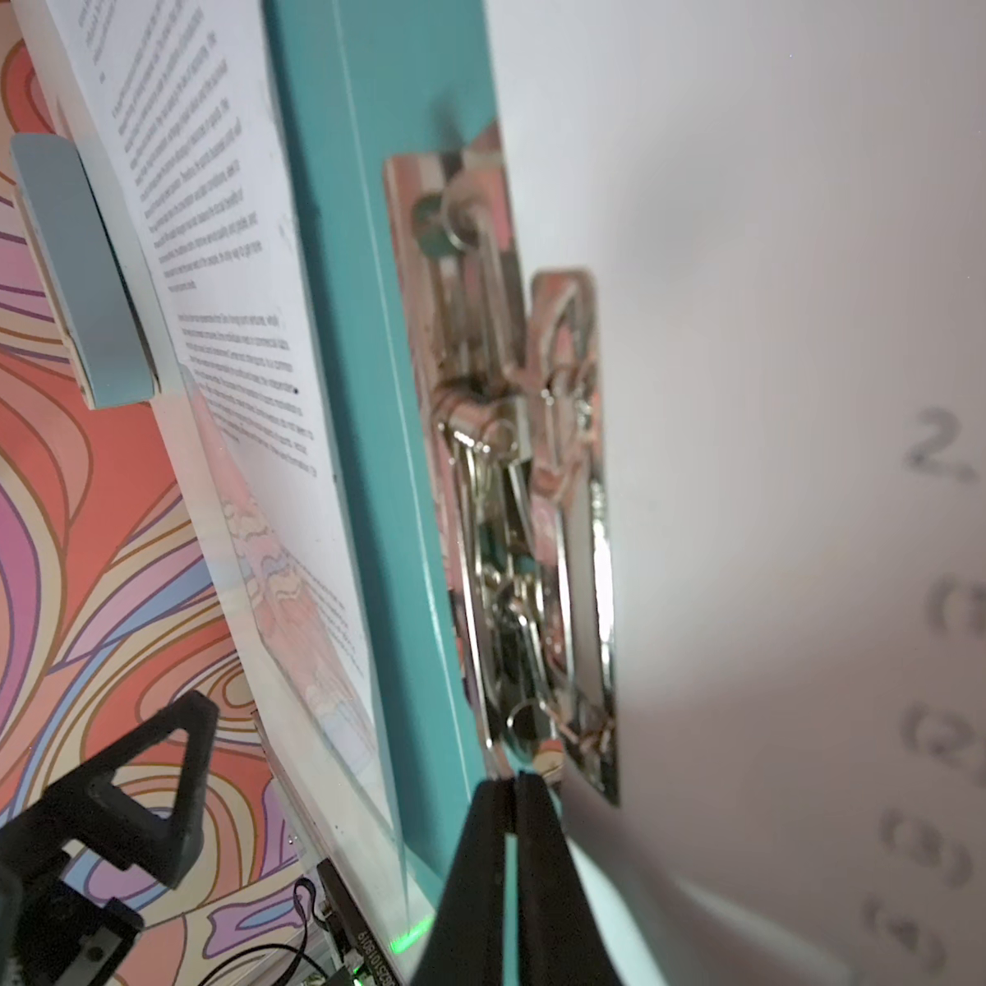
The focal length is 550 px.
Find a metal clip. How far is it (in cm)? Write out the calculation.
Location: (504, 367)
Edges: (476, 153), (569, 756)
Span in the image = √((569 − 476)² + (756 − 153)²) = 610 px
Real span ≈ 7.9 cm
Depth = focal length × real span / span in the image = 550 × 7.9 / 610 = 7.1 cm
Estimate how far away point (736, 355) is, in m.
0.04
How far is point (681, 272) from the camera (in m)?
0.05
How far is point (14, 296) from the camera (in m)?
0.44
